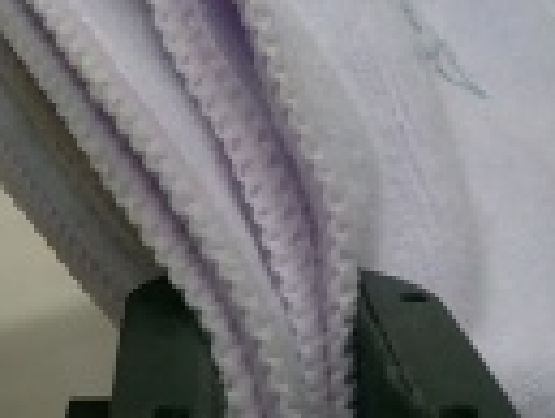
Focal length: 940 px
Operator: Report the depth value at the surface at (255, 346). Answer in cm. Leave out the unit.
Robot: 8.9
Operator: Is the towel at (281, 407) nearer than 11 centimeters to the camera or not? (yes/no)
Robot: yes
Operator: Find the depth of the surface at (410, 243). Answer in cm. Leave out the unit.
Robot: 11.0
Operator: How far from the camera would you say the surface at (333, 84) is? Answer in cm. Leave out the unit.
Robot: 11.2
